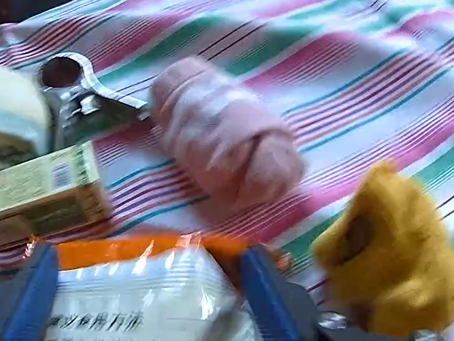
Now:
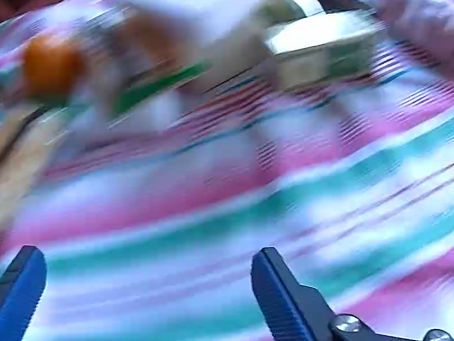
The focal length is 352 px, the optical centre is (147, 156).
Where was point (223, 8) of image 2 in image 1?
out of view
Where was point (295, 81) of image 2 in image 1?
[4, 240]
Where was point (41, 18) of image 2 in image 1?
out of view
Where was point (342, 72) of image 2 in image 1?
[60, 225]
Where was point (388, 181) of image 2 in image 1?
out of view
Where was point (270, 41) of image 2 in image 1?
out of view
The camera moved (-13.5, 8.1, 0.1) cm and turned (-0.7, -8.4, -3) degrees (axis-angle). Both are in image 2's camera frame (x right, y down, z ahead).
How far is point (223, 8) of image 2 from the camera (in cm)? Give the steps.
Match in image 1: out of view, so can't triangulate
Depth by eye ~ 14.6 cm
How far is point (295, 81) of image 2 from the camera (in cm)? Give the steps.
Match in image 1: (4, 240)
Lens distortion: too large to triangulate
Depth by eye ~ 18.0 cm
